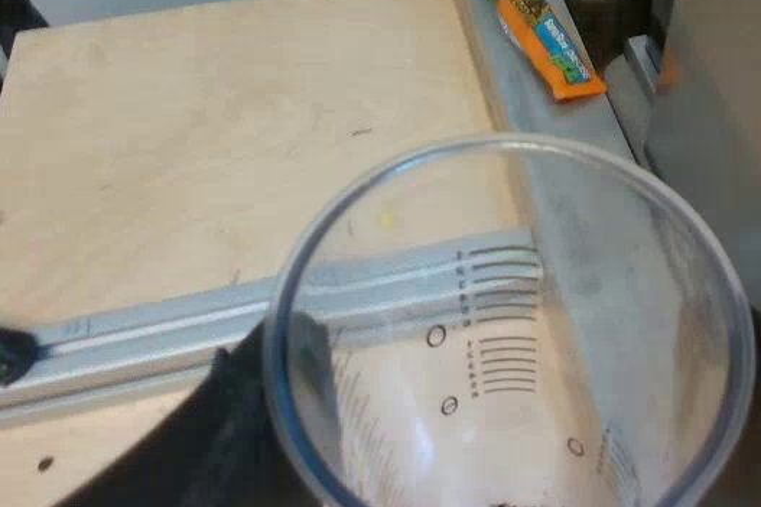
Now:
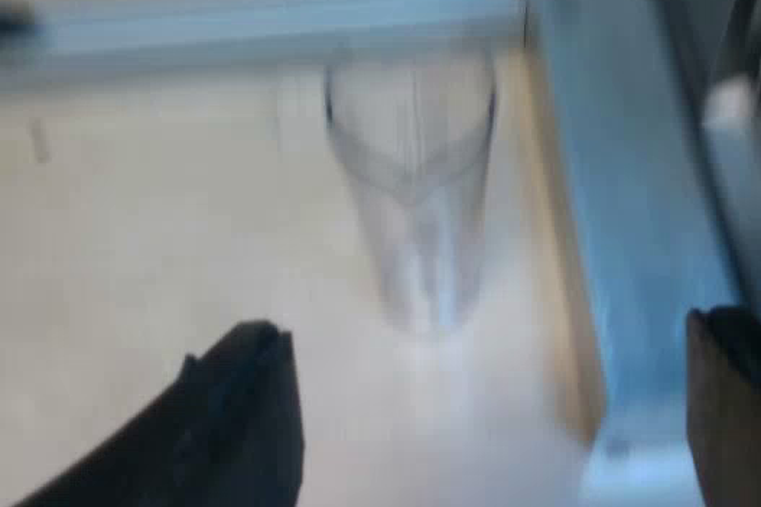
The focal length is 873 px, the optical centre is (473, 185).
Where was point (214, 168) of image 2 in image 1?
hidden
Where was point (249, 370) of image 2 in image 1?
on the gripper
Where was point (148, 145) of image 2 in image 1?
hidden
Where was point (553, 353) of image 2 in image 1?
out of view
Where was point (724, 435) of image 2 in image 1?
on the gripper
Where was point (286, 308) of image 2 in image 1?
out of view
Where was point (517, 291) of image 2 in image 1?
out of view
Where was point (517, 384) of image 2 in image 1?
out of view
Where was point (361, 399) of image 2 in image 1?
out of view
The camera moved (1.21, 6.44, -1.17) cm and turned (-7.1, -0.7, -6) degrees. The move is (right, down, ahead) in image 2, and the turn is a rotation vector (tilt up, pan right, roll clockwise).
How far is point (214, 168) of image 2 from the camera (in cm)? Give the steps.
Match in image 1: hidden, so can't triangulate
Depth by eye: about 38.9 cm
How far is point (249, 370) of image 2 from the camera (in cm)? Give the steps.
Match in image 1: it moves with the camera, so can't triangulate
Depth by eye: about 9.8 cm
